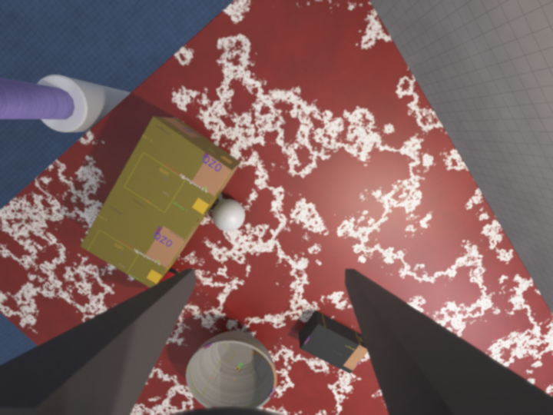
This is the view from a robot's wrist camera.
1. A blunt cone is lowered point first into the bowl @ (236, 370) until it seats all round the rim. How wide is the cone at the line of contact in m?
0.161 metres
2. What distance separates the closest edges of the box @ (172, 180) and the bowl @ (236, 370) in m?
0.147 metres
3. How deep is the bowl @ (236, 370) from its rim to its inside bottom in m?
0.075 metres
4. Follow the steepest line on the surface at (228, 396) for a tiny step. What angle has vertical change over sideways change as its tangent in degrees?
67 degrees
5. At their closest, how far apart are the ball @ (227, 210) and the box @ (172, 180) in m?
0.007 metres
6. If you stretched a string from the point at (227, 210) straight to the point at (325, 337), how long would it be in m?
0.311 metres
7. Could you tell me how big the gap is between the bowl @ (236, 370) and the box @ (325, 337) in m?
0.057 metres
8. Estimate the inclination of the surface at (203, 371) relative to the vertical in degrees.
30 degrees
